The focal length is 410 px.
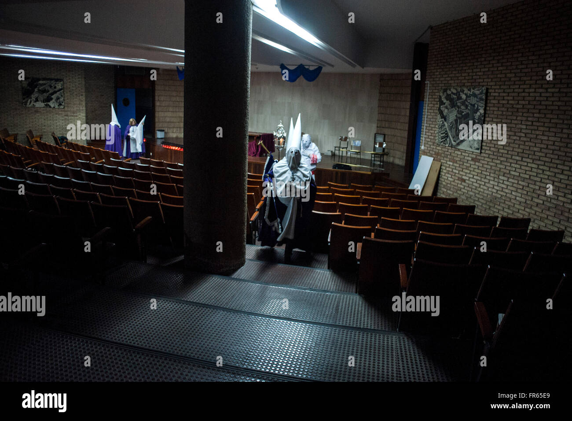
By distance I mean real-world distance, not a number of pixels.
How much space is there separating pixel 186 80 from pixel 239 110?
65 centimetres

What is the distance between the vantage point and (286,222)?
5570 mm

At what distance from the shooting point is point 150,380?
2.63 meters

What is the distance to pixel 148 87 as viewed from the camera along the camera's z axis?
2181cm

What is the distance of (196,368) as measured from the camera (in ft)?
9.14

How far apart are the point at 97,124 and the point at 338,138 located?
11.8m

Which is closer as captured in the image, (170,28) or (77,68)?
(170,28)

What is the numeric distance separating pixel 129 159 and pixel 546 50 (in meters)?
11.3

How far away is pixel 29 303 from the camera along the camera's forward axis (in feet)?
10.9

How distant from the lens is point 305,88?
20719 mm

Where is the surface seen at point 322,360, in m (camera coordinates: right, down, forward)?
(0.26, 1.08, 2.99)

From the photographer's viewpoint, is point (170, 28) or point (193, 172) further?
point (170, 28)

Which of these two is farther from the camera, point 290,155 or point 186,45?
point 290,155

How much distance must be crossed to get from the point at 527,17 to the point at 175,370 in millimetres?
8945

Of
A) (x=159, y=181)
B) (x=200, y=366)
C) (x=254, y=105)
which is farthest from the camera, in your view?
(x=254, y=105)

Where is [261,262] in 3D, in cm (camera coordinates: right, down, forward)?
(-32, 68, 538)

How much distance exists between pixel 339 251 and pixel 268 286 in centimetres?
125

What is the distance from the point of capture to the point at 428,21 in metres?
10.7

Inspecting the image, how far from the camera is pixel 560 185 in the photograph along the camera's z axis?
7137 millimetres

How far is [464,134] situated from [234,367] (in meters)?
9.01

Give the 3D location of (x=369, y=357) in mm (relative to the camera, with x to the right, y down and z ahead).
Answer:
(616, 1082, 3041)

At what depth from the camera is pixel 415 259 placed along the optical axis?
133 inches

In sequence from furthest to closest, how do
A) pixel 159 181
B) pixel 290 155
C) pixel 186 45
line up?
pixel 159 181, pixel 290 155, pixel 186 45
